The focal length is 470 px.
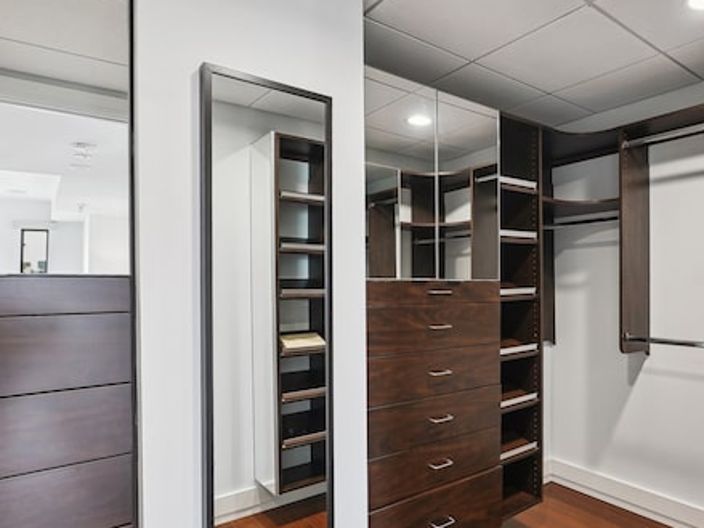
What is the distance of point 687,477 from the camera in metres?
2.44

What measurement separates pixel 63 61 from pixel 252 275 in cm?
78

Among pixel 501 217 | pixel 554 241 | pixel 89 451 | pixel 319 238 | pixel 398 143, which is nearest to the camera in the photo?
pixel 89 451

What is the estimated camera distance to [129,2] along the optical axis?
1503mm

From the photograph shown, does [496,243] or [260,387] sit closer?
[260,387]

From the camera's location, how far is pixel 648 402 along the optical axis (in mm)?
2662

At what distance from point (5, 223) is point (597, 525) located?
3144mm

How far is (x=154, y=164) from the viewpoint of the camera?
58.7 inches

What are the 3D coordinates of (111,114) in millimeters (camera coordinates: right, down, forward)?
(-684, -427, 1484)

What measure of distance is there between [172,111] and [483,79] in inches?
71.0

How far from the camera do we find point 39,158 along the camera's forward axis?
1.45 metres

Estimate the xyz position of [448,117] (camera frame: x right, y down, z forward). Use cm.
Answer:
(46, -68, 219)

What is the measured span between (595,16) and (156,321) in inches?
82.8

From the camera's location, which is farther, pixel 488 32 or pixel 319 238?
pixel 488 32

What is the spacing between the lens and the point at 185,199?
152 cm

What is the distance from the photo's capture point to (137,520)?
1.42 m

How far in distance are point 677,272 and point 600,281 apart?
0.48 metres

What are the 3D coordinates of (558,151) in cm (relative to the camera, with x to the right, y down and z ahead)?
(140, -76, 304)

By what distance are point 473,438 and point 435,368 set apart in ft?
1.50

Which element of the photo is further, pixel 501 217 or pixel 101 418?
pixel 501 217

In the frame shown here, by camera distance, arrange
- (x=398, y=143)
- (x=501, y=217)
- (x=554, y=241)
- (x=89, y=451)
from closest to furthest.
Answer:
1. (x=89, y=451)
2. (x=398, y=143)
3. (x=501, y=217)
4. (x=554, y=241)

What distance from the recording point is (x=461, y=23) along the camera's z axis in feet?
6.73

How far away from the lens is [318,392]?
5.50ft
